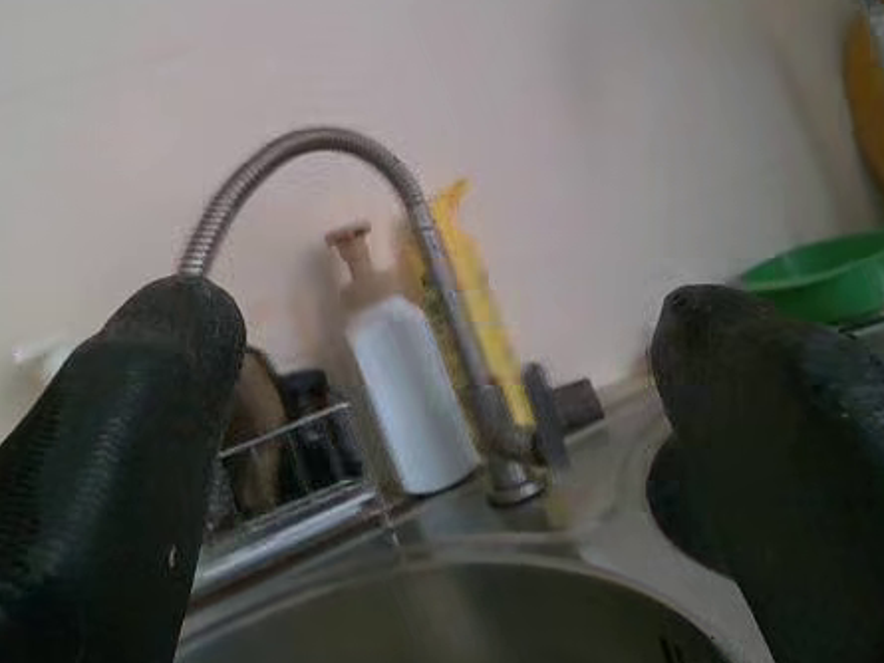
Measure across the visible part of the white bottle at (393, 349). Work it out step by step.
True span ≈ 18.8 cm
Edge pixels: (348, 227), (445, 488)
Apparent span = √((445 - 348)² + (488 - 227)²) = 278 px
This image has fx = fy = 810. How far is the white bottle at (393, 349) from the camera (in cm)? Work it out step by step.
Depth = focal length · true span / apparent span = 810 · 18.8 / 278 = 54.8 cm
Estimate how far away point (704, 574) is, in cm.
36.1
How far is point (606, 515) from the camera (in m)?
0.450
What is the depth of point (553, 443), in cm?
48.0
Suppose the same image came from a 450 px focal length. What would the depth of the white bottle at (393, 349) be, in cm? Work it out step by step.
Depth = focal length · true span / apparent span = 450 · 18.8 / 278 = 30.4 cm
